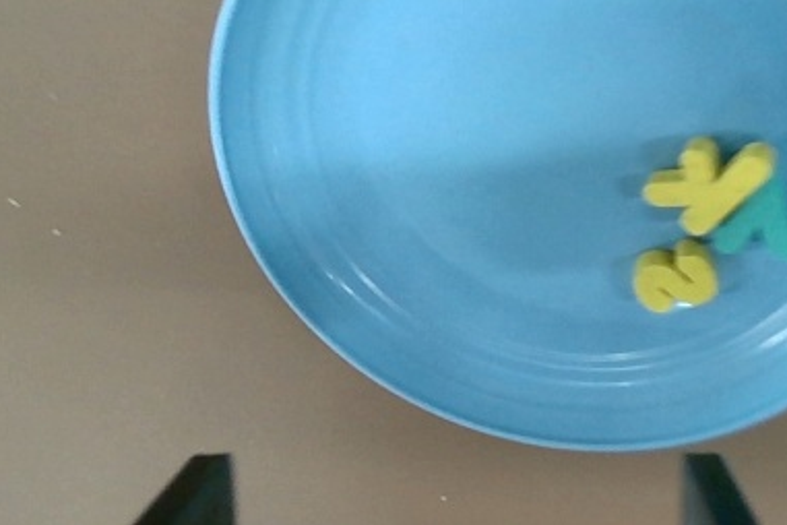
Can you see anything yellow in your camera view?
Yes, there are yellow pieces in view.
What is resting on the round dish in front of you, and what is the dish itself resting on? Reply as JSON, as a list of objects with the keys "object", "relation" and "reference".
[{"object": "yellow and green letter-like pieces", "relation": "on", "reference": "blue plate"}, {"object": "blue plate", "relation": "on", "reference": "brown surface"}]
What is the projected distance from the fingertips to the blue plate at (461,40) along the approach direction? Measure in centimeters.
6.6
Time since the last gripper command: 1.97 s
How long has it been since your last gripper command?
It has been 1.97 s since my last gripper command.
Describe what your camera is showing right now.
A blue plate holding a few small yellow and green letter-like pieces sits on a brown surface, with two dark gripper fingertips at the bottom edge of the view.
